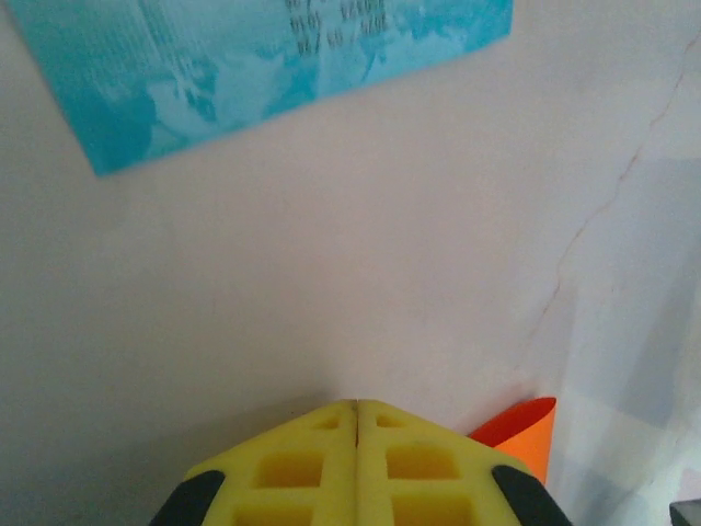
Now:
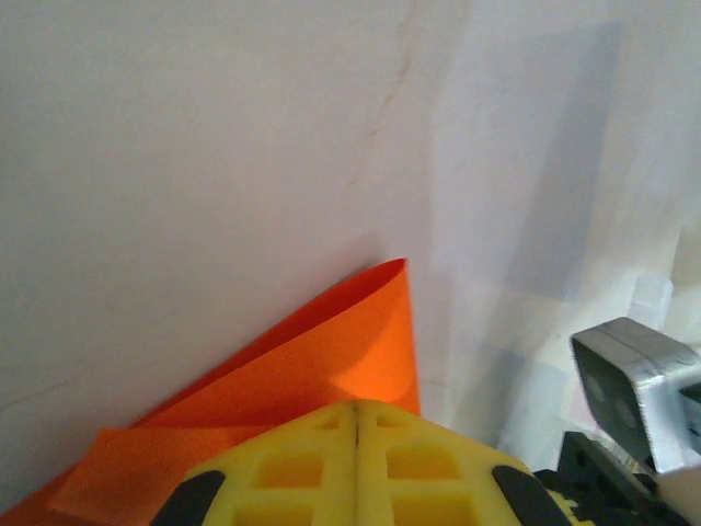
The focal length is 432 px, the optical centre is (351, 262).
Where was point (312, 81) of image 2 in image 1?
[502, 310]
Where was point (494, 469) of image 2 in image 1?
on the gripper
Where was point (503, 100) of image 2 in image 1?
[620, 293]
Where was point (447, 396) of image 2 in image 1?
hidden
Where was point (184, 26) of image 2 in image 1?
[447, 296]
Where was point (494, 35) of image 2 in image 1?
[618, 251]
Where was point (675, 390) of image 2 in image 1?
out of view
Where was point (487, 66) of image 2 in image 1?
[611, 273]
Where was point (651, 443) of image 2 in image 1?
out of view
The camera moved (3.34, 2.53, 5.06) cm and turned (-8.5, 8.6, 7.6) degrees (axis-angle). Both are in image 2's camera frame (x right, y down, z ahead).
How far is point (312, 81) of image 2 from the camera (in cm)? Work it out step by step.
Same point in image 1: (502, 310)
Lens distortion: small
Without the rotation = (502, 310) rotated by (8.5, -8.6, -7.6) degrees = (433, 230)
Parallax in y = 230 - 81 = 149 px
Pixels from centre = 230 - 262 = -32 px
Depth = (focal length * move down - pixels from centre * move ahead) / parallax = (432 * 2.53 - (-32) * 5.06) / 149 = (1092.96 - (-161.92)) / 149 = 1254.88 / 149 = 8.4 cm
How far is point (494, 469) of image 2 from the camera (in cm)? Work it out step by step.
Same point in image 1: it moves with the camera, so can't triangulate
Depth by eye: about 6.3 cm
